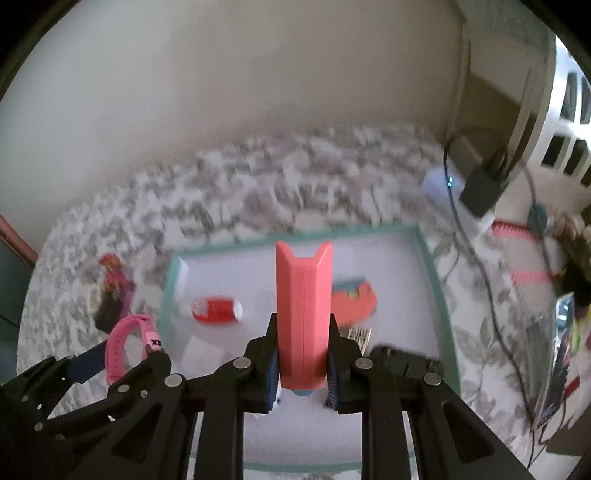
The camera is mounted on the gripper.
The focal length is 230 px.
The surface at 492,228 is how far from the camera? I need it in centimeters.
I'd estimate 24.5 cm.
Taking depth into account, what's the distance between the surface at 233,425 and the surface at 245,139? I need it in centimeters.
I get 47.8 cm.
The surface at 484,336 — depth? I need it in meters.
It's roughly 0.180 m from the lens.
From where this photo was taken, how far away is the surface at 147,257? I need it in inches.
That's 11.7 in.
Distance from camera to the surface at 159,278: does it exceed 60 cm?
no
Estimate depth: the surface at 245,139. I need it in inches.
About 16.3 in.
